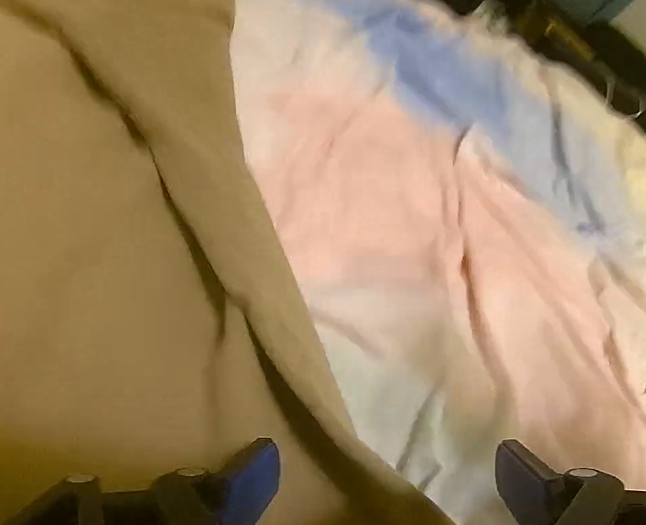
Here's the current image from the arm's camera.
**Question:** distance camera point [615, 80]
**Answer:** 1.153 metres

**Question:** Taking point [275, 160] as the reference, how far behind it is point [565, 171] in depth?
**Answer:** 0.205 metres

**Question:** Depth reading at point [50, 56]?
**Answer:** 0.238 metres

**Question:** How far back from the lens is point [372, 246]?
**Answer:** 0.293 metres

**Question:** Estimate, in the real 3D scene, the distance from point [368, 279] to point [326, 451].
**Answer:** 0.120 metres

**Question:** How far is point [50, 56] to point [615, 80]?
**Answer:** 1.369 metres

